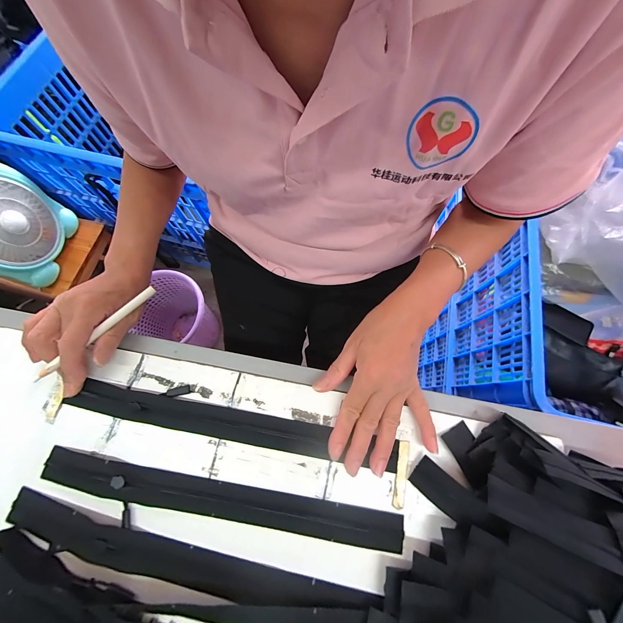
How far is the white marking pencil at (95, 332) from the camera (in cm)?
28.0
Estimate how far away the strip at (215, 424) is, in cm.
27.5
